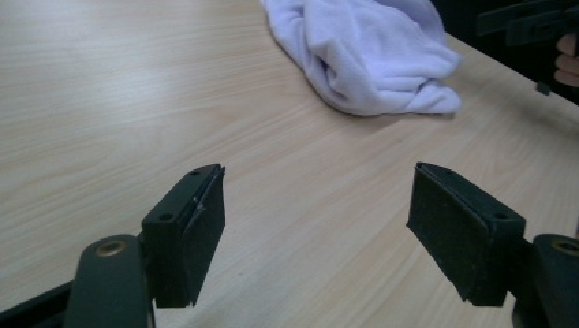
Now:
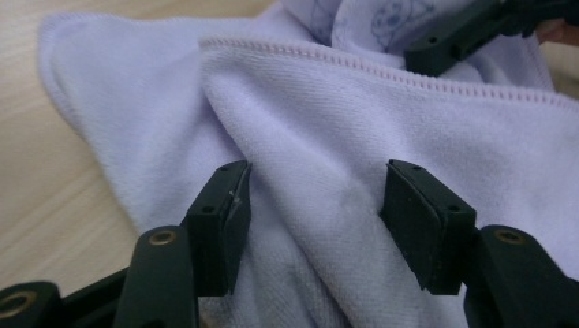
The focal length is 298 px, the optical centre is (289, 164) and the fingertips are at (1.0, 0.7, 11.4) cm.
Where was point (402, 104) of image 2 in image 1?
[440, 105]
